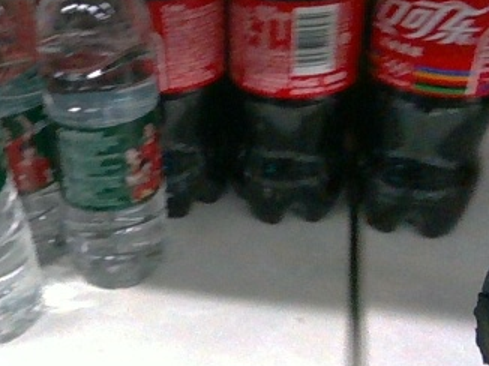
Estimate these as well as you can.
[request] How far across, left or right, is the thin divider at [354, 282] from the jaws?
[reply] right: 10.2 centimetres
